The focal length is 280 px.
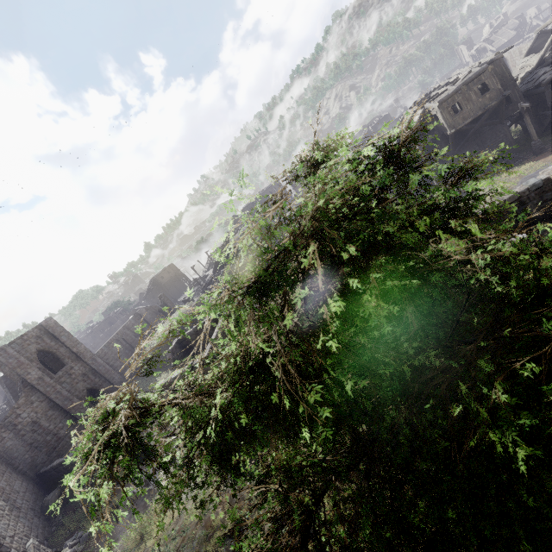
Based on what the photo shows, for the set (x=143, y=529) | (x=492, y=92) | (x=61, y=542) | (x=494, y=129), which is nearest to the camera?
(x=143, y=529)

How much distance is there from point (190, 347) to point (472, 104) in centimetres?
3252

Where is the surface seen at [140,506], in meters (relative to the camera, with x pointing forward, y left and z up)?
(15.62, 7.69, -13.05)

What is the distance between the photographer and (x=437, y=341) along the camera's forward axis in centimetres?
325

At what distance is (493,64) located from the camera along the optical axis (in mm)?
25625

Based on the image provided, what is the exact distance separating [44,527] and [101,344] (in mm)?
39196

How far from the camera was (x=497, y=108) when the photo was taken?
26.6m

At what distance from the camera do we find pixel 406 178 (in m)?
3.71

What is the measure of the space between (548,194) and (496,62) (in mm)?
18739

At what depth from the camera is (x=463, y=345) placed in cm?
289

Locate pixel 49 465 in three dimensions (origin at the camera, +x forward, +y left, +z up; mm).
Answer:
(21297, 17470, -14608)

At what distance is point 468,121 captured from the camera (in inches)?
1006

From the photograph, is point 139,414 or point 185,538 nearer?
point 139,414

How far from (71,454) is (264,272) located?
26.7m

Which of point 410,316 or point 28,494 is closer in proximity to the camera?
point 410,316

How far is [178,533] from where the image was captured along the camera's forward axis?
459 inches

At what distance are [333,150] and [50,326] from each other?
115 ft

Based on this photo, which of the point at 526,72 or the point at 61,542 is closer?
the point at 61,542

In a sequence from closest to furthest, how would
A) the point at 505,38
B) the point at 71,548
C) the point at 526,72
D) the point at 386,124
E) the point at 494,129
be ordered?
1. the point at 386,124
2. the point at 71,548
3. the point at 494,129
4. the point at 526,72
5. the point at 505,38

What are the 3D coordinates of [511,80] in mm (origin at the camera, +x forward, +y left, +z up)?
(25906, -22061, 18337)

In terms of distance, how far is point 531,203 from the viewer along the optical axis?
15984 millimetres

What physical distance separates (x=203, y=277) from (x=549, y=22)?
6804cm

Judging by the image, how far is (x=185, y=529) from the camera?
1148cm
